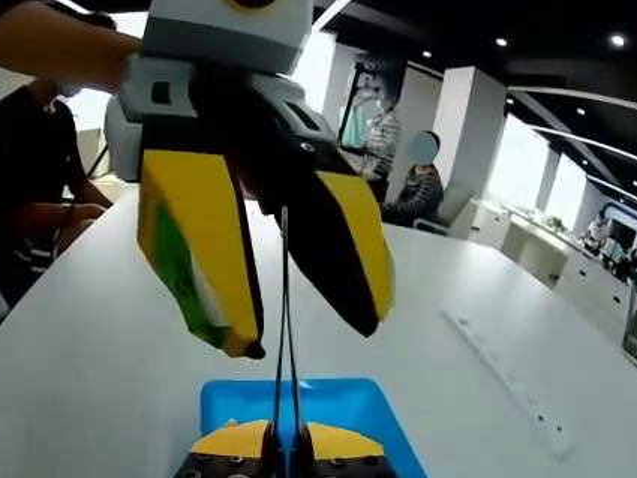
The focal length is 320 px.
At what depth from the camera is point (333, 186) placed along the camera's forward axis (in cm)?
10.4

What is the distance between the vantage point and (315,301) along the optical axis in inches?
15.54

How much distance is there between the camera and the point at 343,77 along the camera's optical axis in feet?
13.375

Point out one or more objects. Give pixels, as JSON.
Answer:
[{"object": "tweezers", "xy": [285, 307]}]

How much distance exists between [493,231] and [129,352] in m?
3.231

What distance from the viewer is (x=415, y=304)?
1.487 ft

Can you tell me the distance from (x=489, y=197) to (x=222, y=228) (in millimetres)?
5148

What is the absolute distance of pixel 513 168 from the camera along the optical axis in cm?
440.0

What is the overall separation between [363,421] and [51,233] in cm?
81.5

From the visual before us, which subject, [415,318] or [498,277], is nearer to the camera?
[415,318]

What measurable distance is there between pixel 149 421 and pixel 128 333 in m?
0.107

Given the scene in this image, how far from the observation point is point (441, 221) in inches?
84.15

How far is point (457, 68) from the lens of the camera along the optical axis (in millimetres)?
3729

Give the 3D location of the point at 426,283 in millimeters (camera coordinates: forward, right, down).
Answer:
(544, 195, 77)

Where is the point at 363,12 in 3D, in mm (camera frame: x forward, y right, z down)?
(3252, 631, -2902)

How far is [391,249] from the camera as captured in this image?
675 millimetres

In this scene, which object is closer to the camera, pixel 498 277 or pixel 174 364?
pixel 174 364

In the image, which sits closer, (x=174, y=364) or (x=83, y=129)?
(x=174, y=364)
